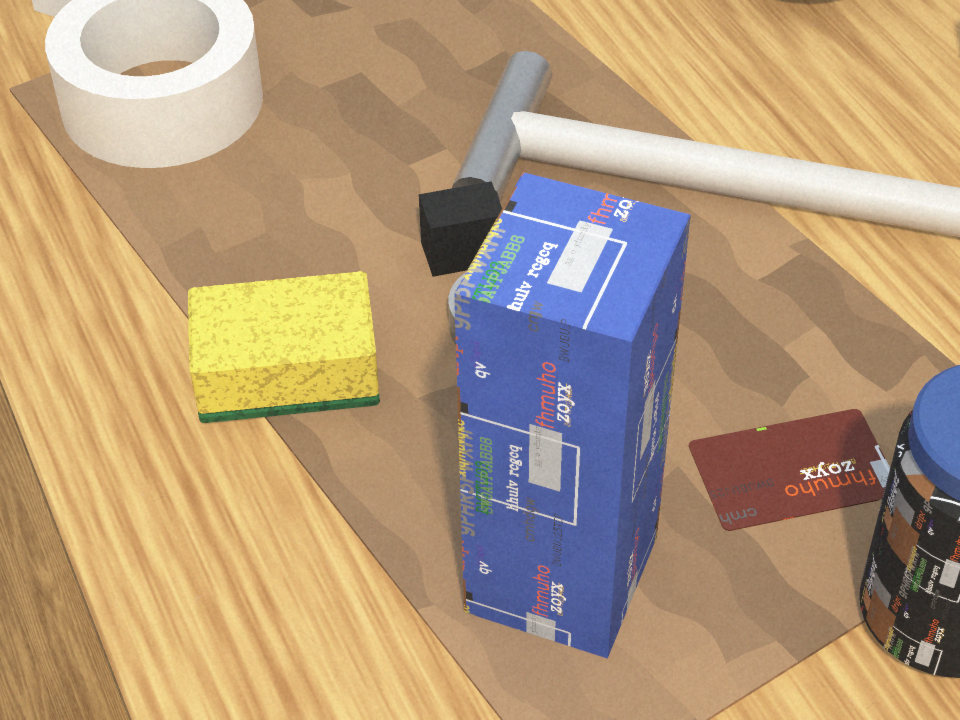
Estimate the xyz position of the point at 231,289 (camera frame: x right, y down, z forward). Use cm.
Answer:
(-11.9, -3.4, 84.3)

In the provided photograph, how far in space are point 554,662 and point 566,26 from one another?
44.6cm

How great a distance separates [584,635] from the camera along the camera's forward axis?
73.9 cm

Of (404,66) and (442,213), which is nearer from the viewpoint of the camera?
(442,213)

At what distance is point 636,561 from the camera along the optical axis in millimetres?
748

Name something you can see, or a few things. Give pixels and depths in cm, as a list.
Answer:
- sponge (282, 347): 81.7 cm

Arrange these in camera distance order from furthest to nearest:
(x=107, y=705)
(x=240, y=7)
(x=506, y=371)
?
1. (x=107, y=705)
2. (x=240, y=7)
3. (x=506, y=371)

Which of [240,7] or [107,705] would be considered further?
[107,705]

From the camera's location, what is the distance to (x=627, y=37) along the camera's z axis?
3.411 ft

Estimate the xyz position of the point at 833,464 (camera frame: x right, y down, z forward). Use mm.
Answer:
(164, 48, 815)

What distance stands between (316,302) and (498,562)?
179mm

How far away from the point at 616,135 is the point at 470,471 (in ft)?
1.008

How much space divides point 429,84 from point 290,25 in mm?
101

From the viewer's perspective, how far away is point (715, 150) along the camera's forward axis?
0.928 m

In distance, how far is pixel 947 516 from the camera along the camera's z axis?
0.662 metres

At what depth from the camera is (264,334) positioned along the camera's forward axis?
82.3 centimetres

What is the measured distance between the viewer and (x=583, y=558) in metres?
0.700

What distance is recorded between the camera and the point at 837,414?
83.5 centimetres
